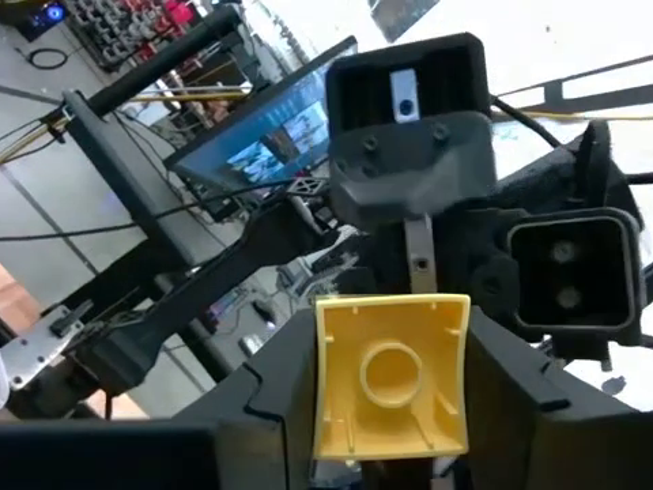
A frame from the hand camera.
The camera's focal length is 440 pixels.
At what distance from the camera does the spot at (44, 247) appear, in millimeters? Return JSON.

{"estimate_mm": 2256}

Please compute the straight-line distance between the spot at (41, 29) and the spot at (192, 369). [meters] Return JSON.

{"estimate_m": 3.313}

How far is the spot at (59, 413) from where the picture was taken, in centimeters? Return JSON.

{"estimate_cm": 52.7}

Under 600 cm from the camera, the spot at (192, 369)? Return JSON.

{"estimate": true}

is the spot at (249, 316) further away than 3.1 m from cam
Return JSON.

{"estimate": false}

